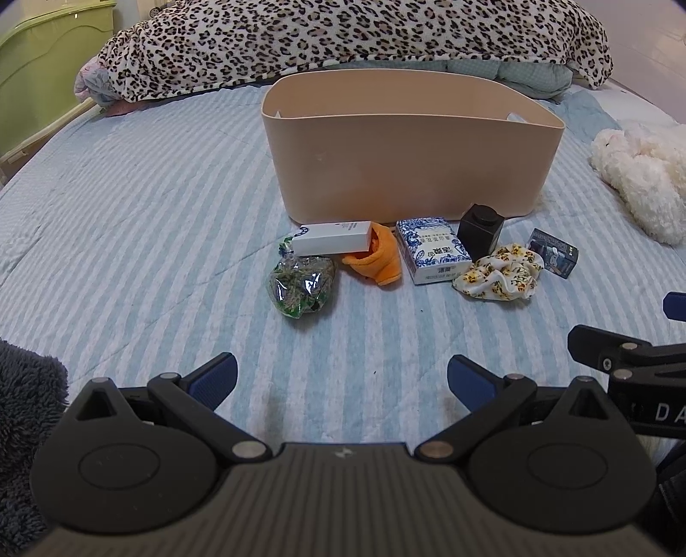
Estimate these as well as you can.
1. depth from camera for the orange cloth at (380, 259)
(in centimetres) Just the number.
22.7
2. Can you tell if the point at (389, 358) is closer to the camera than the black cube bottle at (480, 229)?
yes
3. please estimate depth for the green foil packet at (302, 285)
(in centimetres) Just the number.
21.3
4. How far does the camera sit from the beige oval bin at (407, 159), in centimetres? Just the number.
23.6
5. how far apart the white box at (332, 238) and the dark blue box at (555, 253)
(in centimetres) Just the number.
19.4
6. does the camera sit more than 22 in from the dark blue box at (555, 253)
no
